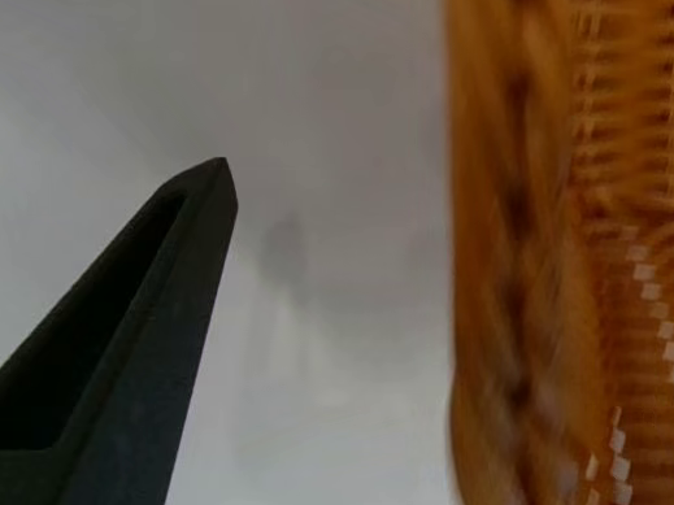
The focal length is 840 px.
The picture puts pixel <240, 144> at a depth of 176 millimeters.
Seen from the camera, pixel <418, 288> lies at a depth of 197 millimeters.
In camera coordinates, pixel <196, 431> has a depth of 207 millimeters.
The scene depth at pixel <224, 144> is 175 millimeters.
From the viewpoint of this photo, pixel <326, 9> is 165 millimeters away.
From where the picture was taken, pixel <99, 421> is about 83 millimeters away.
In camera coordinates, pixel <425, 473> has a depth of 224 millimeters.
